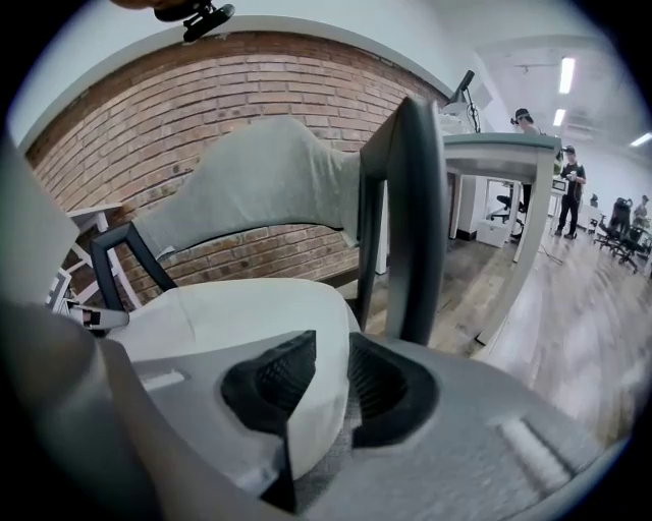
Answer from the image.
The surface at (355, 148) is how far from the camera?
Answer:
Estimated at 69.9 cm.
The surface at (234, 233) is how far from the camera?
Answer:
Estimated at 36.1 cm.
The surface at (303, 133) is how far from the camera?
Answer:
Estimated at 26.4 cm.
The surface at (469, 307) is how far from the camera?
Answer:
Estimated at 64.6 cm.
